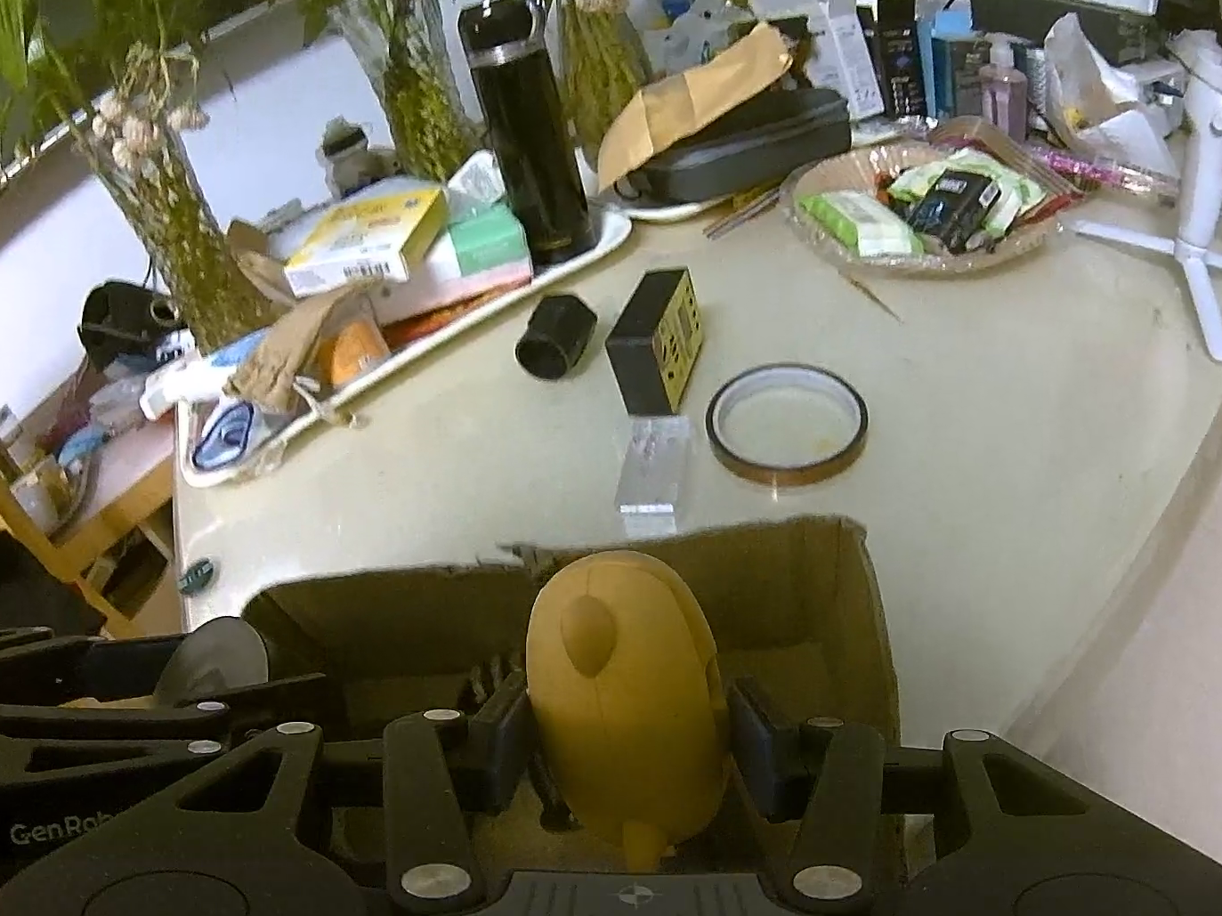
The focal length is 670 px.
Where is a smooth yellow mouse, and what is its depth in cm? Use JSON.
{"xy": [630, 715], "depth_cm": 11.3}
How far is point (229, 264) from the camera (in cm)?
50.0
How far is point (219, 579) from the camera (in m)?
0.38
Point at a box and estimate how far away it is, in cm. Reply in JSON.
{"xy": [866, 626], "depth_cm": 18.4}
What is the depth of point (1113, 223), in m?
0.43
